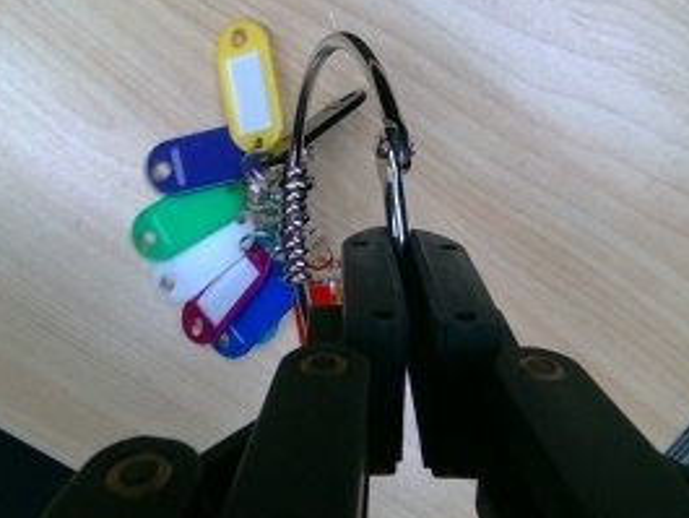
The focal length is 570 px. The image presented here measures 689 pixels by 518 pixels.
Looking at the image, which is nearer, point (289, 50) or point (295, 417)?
point (295, 417)

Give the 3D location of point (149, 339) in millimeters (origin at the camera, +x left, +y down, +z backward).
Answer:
(80, 33, -233)

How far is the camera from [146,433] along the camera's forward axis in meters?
0.24

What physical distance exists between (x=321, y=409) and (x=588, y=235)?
19.7 cm

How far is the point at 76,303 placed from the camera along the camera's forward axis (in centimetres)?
22.8

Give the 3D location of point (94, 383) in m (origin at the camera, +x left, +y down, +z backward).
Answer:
(0.104, 0.052, -0.237)

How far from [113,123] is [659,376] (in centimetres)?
25.1

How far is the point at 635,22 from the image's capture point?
0.21 m

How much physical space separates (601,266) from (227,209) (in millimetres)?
155

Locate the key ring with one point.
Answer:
(354, 102)

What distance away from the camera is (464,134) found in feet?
0.72

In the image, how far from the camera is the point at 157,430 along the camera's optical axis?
24.2 centimetres

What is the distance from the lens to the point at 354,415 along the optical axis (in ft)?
0.21

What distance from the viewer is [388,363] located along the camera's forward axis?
0.265 feet

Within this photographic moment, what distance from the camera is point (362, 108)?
21.6 centimetres

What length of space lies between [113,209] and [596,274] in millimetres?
198

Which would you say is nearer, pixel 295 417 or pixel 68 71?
pixel 295 417
